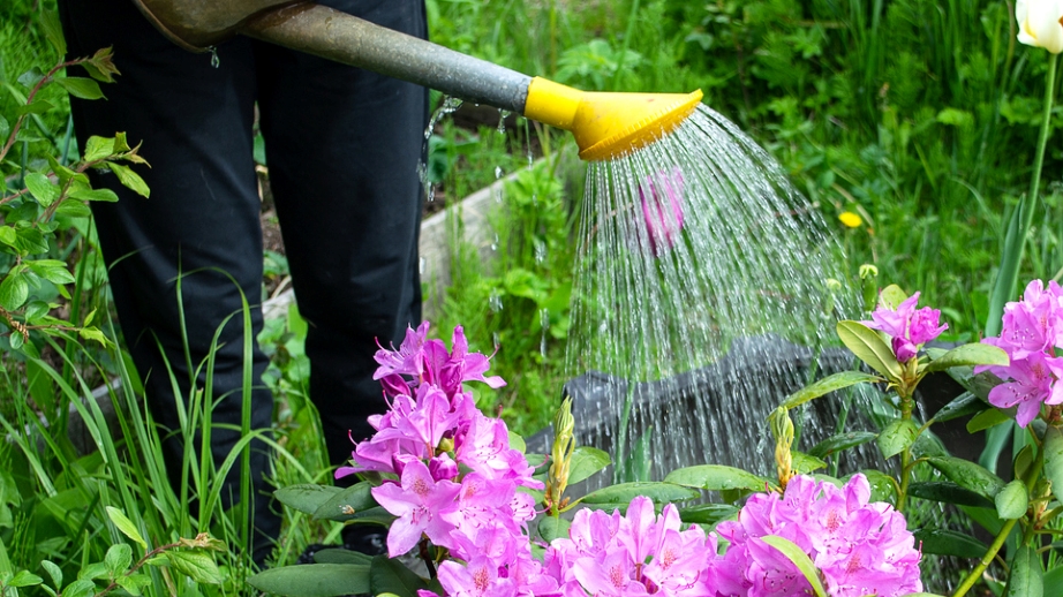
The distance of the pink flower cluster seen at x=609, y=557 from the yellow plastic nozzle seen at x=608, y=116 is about 0.6 metres.
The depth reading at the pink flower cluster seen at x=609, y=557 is 1.0 metres.
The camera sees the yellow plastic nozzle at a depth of 1.5 metres.
